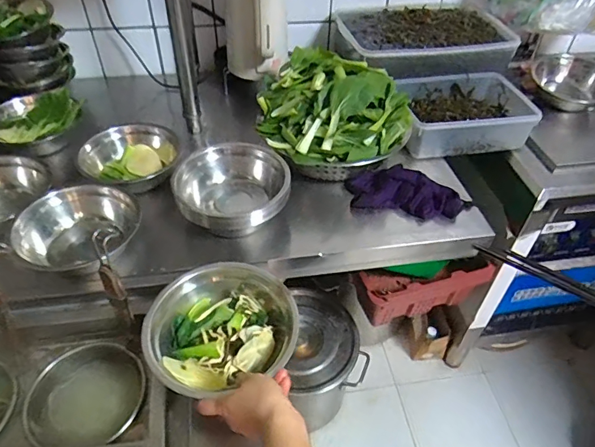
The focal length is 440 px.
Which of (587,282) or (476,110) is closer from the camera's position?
(476,110)

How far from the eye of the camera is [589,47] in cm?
126.7

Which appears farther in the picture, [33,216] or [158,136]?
[158,136]

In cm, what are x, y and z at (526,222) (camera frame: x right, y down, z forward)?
(47.9, -0.3, 92.2)

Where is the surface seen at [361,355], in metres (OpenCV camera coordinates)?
(0.167, 0.342, 1.143)

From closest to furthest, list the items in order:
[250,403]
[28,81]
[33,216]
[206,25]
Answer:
[250,403] < [33,216] < [28,81] < [206,25]

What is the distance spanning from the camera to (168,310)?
1.864ft

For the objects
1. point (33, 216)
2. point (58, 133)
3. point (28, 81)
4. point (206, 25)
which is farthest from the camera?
point (206, 25)

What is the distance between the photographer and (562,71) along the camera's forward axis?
1.077 meters

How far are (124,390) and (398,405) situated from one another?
92.6cm

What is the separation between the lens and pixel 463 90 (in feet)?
3.336

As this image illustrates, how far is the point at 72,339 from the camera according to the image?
0.671 m

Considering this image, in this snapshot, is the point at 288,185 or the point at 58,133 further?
the point at 58,133

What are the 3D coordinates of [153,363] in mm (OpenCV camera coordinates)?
(-173, 168, 529)

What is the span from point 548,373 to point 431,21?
1.080 meters

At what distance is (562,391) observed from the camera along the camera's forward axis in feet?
4.334

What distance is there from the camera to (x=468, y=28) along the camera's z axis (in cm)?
103.0

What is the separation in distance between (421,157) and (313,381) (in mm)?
594

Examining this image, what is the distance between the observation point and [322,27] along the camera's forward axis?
1159 mm

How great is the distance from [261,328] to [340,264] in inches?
8.73

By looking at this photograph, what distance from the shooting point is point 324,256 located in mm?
737

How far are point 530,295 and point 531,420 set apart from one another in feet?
1.417

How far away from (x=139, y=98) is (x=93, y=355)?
746mm
